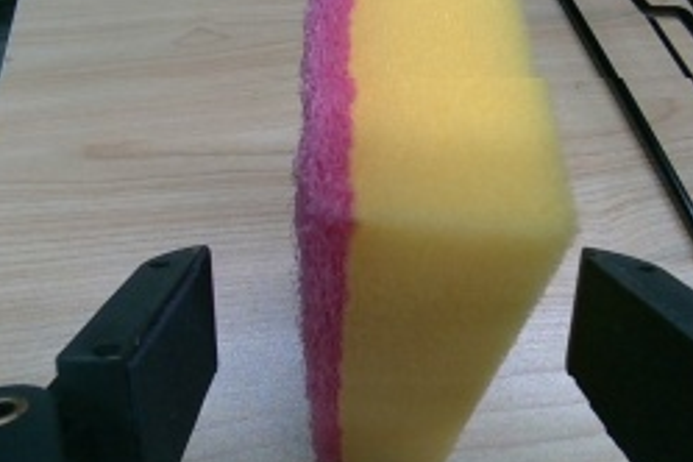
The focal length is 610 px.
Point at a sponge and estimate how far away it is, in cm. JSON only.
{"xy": [432, 193], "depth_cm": 6.4}
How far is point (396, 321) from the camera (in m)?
0.080
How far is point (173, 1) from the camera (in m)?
0.254
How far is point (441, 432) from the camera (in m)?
0.122
